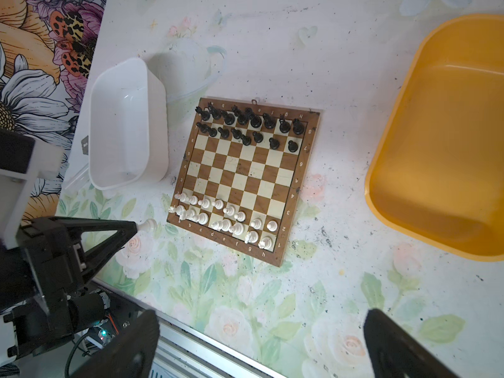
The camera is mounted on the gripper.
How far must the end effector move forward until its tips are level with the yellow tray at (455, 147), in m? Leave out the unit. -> 0.218
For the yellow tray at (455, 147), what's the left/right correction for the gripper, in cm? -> 26.3 right
